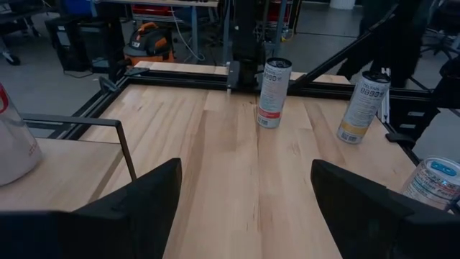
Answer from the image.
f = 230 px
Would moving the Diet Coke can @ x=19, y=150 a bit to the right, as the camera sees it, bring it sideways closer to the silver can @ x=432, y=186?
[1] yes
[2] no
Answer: [1] yes
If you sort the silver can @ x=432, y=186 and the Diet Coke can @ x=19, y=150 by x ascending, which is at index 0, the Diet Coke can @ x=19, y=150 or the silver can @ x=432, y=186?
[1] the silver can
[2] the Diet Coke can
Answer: [2] the Diet Coke can
